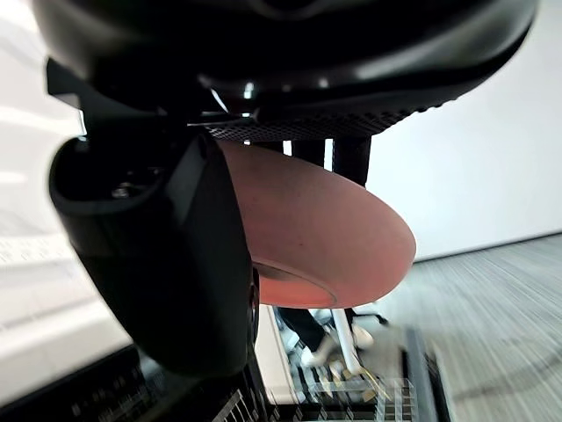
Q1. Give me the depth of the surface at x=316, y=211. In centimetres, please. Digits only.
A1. 9.1

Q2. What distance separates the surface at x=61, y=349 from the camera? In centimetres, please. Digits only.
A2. 27.0

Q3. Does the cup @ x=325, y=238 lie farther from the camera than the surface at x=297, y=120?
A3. yes

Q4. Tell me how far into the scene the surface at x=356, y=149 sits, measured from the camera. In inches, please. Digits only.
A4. 4.0

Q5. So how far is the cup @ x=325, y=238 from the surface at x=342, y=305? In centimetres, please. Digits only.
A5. 4.2

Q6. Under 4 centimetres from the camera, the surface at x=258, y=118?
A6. no

